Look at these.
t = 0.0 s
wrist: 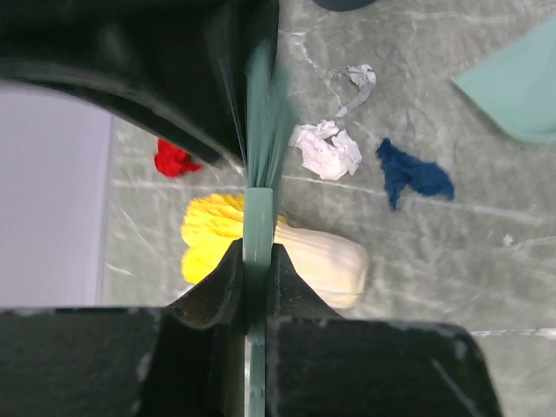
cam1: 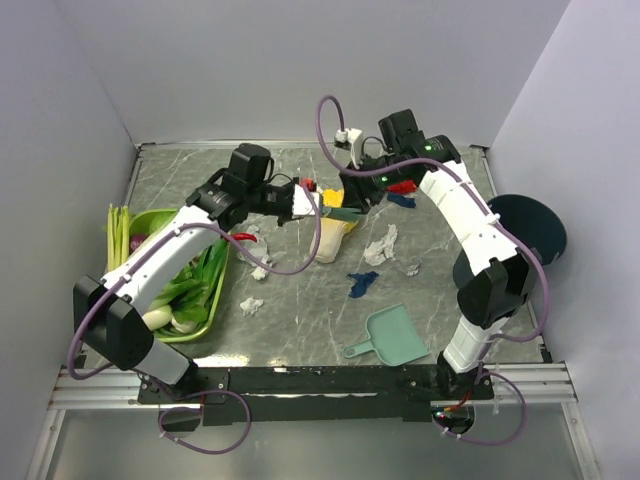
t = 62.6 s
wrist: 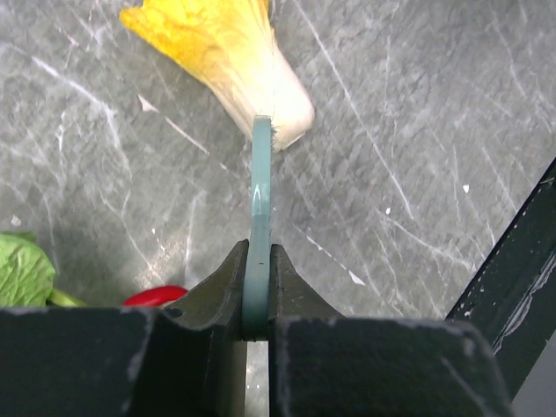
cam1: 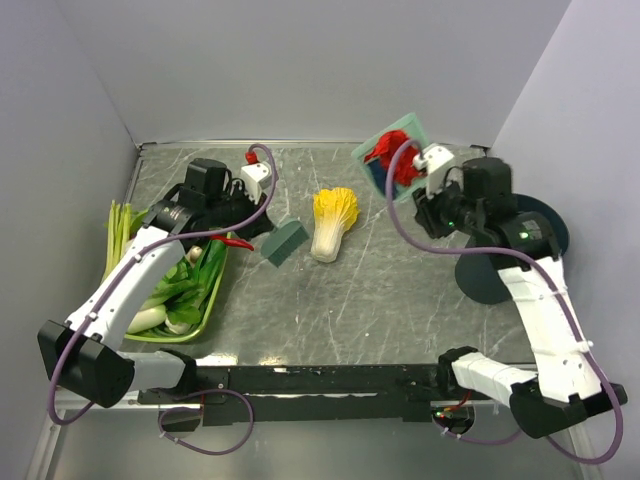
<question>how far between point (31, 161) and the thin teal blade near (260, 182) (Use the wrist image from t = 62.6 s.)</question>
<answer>Roughly 12.0 inches.</answer>
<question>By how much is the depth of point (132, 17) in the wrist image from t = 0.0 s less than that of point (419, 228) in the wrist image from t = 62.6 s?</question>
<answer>12.0 inches.</answer>
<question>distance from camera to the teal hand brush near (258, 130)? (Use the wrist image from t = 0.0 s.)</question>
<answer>Roughly 5.4 inches.</answer>
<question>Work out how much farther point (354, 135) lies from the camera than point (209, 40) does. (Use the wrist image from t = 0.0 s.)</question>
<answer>Roughly 11.9 inches.</answer>
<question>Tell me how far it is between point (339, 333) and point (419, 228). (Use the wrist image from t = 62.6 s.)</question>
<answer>Roughly 16.0 inches.</answer>
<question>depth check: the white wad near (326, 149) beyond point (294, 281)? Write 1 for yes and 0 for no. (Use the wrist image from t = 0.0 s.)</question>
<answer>1</answer>
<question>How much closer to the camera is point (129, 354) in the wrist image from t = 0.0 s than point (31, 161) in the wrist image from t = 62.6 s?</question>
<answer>12.5 inches.</answer>
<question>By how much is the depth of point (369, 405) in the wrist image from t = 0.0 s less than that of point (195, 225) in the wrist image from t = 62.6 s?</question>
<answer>13.4 inches.</answer>
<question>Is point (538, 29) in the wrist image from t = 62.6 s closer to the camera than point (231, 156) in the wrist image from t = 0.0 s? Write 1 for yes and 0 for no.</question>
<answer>0</answer>
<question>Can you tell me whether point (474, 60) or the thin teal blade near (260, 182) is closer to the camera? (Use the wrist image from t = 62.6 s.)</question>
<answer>The thin teal blade near (260, 182).</answer>
